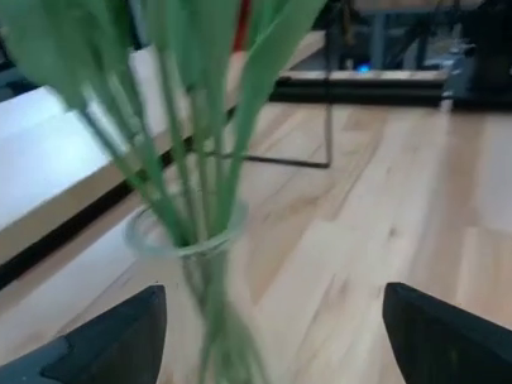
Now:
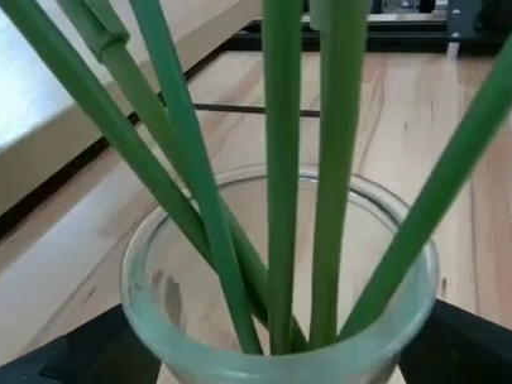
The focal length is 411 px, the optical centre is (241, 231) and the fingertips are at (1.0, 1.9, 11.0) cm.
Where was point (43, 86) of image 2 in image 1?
[96, 149]
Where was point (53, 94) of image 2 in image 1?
[103, 154]
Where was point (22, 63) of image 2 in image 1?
[83, 134]
